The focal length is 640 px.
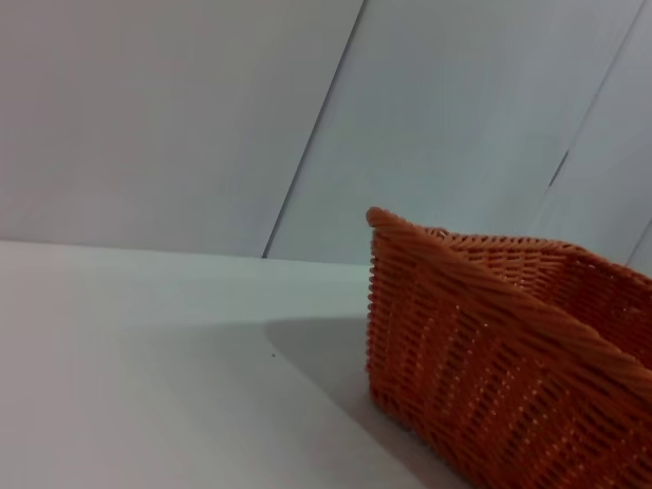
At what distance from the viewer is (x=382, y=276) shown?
35.5cm

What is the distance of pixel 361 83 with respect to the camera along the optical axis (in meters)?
0.498

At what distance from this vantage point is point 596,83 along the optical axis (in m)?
0.709

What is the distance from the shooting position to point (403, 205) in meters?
0.604

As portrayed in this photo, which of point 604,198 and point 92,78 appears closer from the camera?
point 92,78

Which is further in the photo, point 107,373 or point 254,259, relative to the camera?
point 254,259

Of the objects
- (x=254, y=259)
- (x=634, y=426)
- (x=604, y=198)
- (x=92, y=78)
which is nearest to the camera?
(x=634, y=426)

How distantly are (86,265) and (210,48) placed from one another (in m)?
0.159

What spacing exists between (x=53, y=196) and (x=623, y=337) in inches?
17.89

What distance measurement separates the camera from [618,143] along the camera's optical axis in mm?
806

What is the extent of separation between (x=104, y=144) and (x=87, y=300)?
9.9 centimetres

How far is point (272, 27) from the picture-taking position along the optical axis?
0.427 m

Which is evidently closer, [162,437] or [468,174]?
[162,437]

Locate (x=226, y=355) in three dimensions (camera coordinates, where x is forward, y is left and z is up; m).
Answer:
(0.371, 0.057, -0.064)

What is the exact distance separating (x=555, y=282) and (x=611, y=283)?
4.3cm

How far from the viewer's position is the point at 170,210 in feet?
1.480

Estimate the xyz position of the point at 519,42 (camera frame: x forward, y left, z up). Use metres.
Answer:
(0.586, -0.173, 0.181)

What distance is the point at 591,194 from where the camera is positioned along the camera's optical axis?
0.830 m

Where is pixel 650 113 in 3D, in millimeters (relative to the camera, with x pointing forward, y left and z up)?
(820, -405, 164)

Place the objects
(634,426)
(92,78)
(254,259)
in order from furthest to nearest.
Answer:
(254,259) → (92,78) → (634,426)

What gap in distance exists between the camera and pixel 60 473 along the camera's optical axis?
0.792 feet

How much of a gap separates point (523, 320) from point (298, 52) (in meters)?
0.255

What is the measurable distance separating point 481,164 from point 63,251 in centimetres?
40.6
